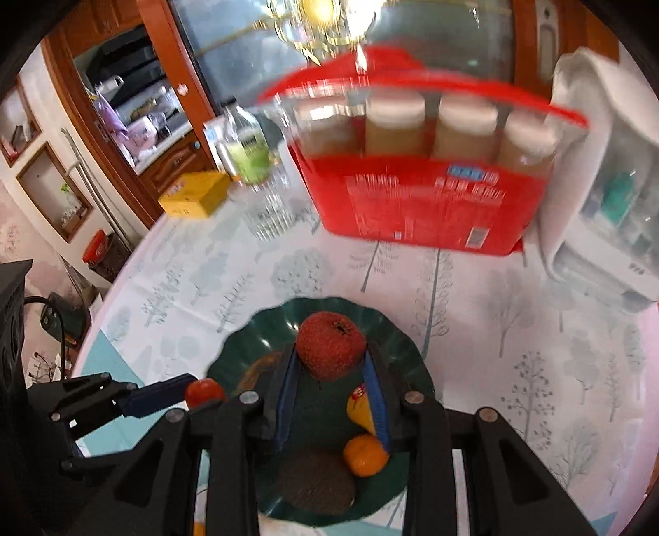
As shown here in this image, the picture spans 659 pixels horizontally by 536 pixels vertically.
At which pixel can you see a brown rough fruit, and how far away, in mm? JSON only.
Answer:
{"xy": [315, 483], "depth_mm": 147}

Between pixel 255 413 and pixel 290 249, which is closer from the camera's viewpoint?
pixel 255 413

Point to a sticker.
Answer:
(360, 391)

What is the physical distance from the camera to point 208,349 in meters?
0.298

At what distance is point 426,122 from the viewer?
0.177 metres

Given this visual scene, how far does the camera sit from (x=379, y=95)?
0.177 m

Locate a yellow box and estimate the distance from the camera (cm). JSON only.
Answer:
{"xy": [194, 194], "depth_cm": 44.6}

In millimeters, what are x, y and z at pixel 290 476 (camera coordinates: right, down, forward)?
(-31, 152, 155)

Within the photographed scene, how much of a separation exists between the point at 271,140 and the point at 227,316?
1.110 feet

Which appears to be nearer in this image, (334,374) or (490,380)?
(334,374)

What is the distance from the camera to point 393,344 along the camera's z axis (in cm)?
23.8

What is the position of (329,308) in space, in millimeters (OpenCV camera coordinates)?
(-1, 27, 273)

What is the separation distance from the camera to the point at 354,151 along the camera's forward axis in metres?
0.222

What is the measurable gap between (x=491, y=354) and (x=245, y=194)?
0.506 meters

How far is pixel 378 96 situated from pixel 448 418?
239mm

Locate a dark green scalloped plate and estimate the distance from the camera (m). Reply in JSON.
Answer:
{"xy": [264, 330], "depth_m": 0.278}

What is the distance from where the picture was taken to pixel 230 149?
393 mm

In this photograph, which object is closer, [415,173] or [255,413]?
[255,413]

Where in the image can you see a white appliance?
(610, 186)

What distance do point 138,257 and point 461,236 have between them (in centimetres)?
63.6

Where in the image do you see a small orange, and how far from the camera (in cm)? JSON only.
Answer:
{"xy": [365, 456], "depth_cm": 17.2}

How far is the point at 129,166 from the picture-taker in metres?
0.819

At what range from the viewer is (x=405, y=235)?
0.999 feet
